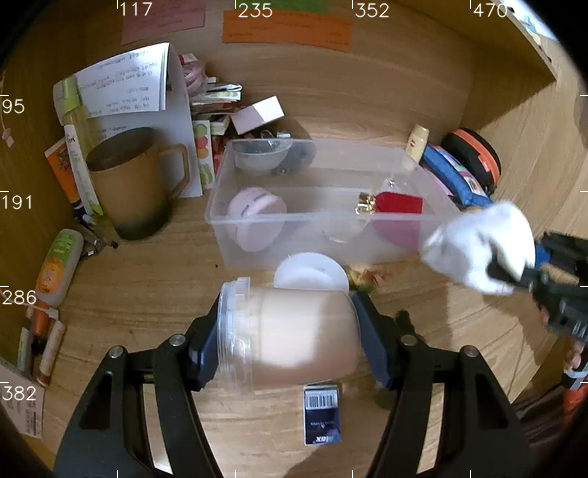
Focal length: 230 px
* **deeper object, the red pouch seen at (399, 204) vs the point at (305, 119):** point at (305, 119)
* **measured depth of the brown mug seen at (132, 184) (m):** 0.18
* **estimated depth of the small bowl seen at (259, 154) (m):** 0.29
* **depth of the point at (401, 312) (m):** 0.20
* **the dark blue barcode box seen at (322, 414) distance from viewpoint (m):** 0.13
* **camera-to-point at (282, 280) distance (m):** 0.18
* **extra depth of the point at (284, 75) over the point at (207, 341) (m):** 0.23
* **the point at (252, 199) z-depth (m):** 0.20
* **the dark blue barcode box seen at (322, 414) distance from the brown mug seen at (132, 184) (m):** 0.27
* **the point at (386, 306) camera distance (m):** 0.21
